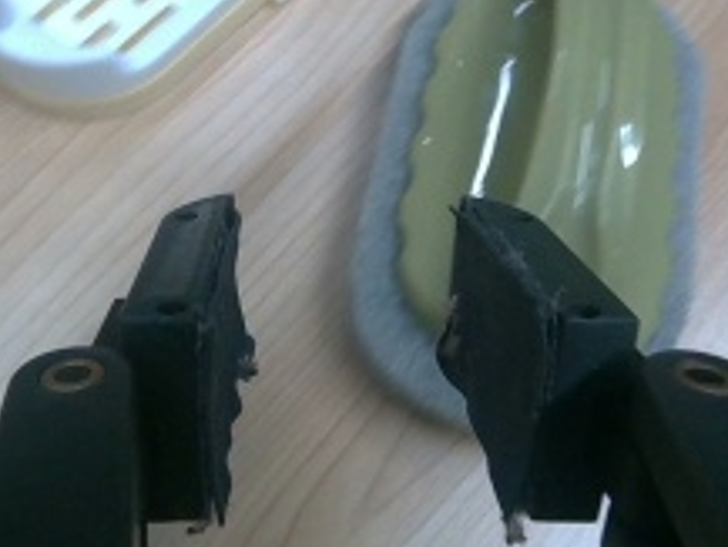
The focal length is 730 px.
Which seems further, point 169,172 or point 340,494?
point 169,172

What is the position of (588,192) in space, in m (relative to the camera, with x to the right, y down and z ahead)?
(0.047, -0.017, 0.160)

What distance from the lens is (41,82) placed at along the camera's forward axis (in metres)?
0.183

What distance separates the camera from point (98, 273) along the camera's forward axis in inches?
7.38

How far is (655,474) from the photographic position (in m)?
0.070

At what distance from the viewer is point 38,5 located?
7.79 inches

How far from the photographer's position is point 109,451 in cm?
6.0

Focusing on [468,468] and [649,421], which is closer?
[649,421]

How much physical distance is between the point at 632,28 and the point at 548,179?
43mm

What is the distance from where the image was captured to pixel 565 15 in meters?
0.165

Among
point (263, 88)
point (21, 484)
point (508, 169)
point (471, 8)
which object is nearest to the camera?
point (21, 484)

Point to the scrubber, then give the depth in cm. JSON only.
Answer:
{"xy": [548, 112], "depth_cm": 16.1}

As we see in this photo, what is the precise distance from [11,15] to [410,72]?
0.106m

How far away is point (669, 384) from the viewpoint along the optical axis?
7.3 cm

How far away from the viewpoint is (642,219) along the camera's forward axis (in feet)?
0.541

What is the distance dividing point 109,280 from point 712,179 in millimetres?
169

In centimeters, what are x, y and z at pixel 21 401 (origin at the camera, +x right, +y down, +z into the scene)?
(-3.2, 1.2, 6.5)

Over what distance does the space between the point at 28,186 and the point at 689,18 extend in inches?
8.10
